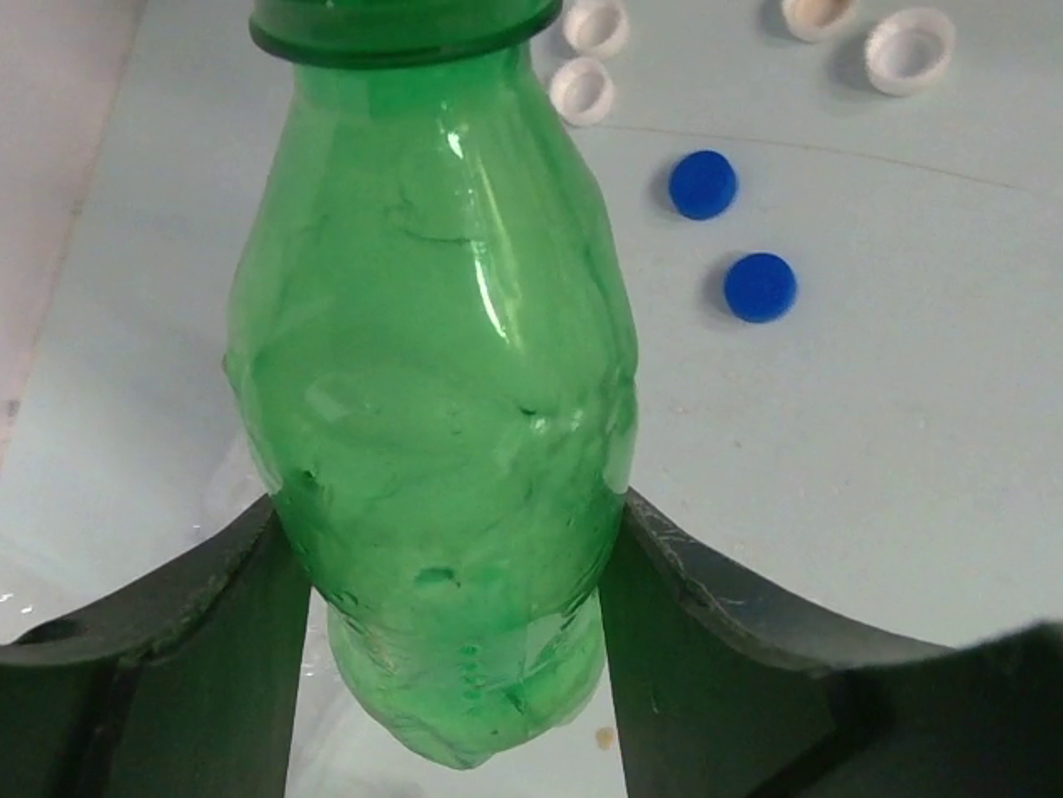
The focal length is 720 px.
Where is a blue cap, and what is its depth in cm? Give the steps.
Location: (702, 175)
Edges: (669, 185), (736, 185)
Size in the image = 736 - 669 = 67 px
Real size ~ 3.0 cm
Distance = focal length * real size / size in the image = 720 * 3.0 / 67 = 32.2 cm
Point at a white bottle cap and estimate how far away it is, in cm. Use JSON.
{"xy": [911, 42], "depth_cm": 30.4}
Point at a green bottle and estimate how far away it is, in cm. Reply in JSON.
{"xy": [430, 353], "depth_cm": 8.2}
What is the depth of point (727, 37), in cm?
34.2
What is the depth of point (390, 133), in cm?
7.2
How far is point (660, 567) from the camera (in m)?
0.099
